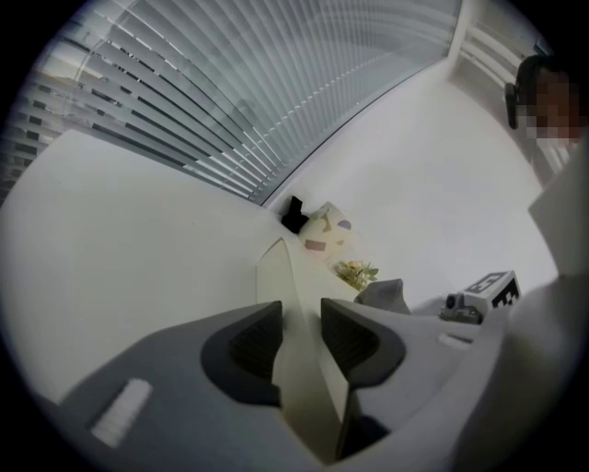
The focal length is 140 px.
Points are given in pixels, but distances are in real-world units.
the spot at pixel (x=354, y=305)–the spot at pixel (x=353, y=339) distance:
2 centimetres
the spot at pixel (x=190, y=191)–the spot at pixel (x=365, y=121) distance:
65 centimetres
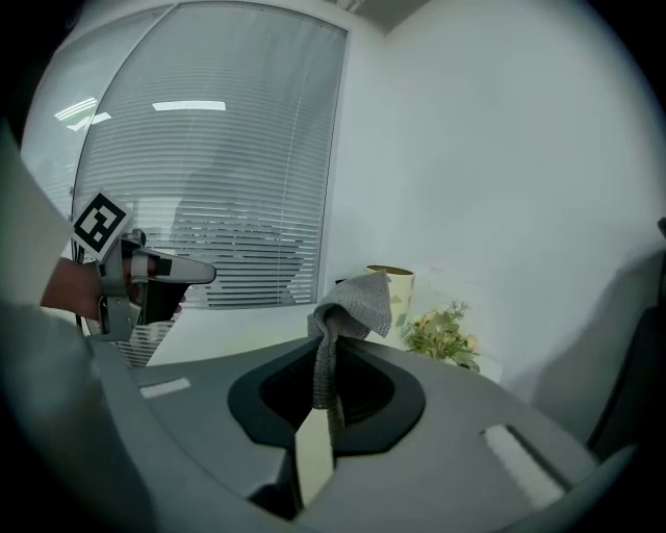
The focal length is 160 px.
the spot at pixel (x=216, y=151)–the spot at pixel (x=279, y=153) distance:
22 centimetres
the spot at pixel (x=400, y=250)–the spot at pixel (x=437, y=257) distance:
16 centimetres
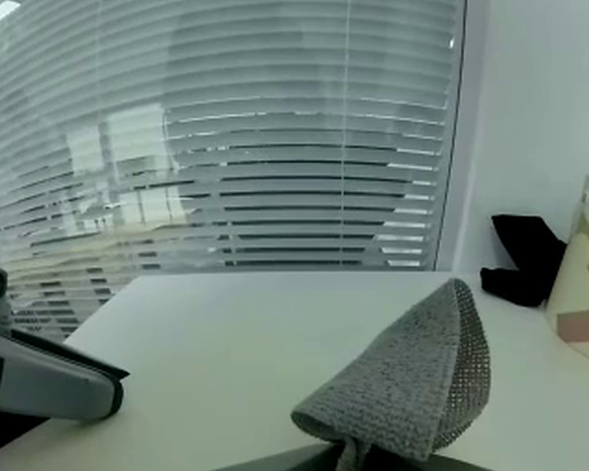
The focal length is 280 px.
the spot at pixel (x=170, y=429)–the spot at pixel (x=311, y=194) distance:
36 centimetres
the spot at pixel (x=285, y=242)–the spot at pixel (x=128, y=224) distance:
28 centimetres
